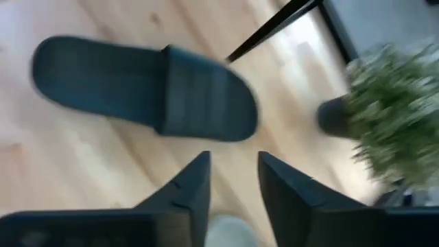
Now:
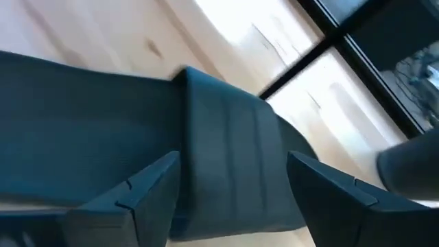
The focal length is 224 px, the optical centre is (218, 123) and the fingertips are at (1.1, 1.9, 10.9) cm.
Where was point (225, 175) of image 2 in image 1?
[184, 110]
